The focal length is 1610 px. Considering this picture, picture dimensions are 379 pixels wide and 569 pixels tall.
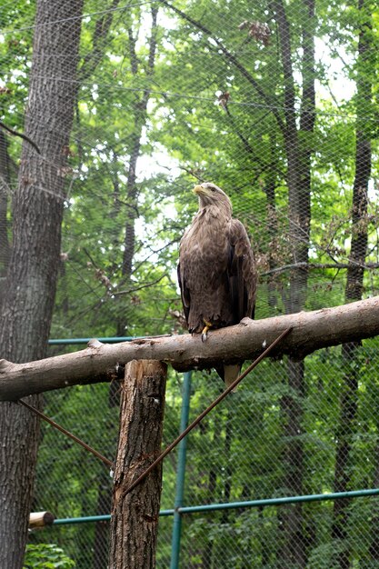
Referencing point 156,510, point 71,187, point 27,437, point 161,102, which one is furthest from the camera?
point 161,102

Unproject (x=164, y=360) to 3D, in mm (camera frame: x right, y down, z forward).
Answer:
(-90, 269, 5695)

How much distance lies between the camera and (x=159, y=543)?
485 inches

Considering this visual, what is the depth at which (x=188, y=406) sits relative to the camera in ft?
36.6

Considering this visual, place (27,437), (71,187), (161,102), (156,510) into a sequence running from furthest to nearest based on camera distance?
(161,102)
(71,187)
(27,437)
(156,510)

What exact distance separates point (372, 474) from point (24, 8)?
19.6ft

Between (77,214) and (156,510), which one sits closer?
(156,510)

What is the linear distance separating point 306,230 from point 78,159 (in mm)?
2098

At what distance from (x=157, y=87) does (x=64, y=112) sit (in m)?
1.82

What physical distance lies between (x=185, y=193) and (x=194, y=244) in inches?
285

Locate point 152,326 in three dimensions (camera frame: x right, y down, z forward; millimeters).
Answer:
(-358, 406, 15430)

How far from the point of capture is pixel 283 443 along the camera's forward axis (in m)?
11.7

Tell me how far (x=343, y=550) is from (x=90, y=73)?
4.59 m

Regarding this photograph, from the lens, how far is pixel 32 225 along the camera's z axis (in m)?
11.2

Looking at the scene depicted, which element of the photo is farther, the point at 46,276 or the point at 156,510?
the point at 46,276

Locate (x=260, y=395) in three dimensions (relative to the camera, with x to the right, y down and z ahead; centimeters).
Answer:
(54, 85, 1223)

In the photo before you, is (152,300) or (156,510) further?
(152,300)

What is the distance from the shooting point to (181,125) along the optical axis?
1466cm

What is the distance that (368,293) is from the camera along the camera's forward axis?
1225 cm

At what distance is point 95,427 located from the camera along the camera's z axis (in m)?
13.5

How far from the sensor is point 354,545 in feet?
34.7

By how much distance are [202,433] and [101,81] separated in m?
3.02

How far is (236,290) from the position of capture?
732 cm
